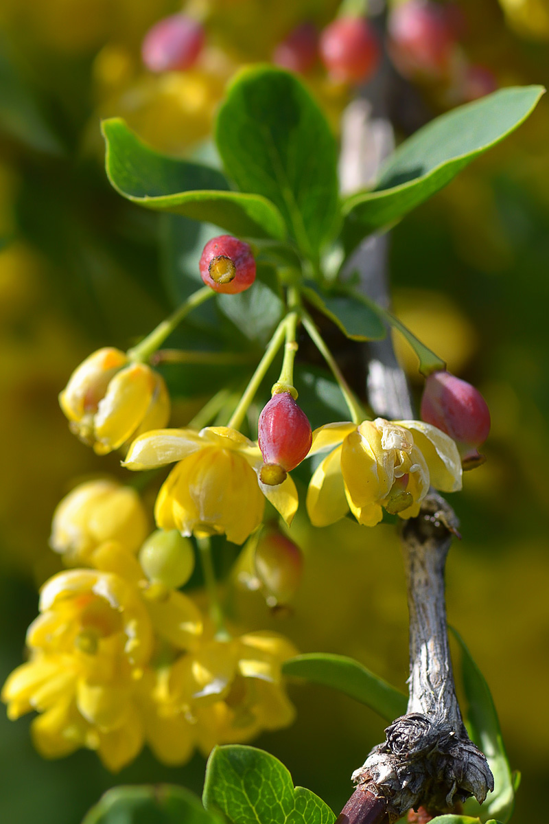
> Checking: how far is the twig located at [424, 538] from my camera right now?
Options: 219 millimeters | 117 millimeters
117 millimeters
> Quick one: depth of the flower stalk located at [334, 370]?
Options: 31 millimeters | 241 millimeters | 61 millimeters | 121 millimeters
121 millimeters
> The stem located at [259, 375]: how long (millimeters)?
12 millimeters.
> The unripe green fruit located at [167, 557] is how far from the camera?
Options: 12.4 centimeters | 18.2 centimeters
12.4 centimeters
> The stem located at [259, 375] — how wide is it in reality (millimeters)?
1 millimeter.
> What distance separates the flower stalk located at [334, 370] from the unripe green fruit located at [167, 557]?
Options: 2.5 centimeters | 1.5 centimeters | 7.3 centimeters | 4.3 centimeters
2.5 centimeters
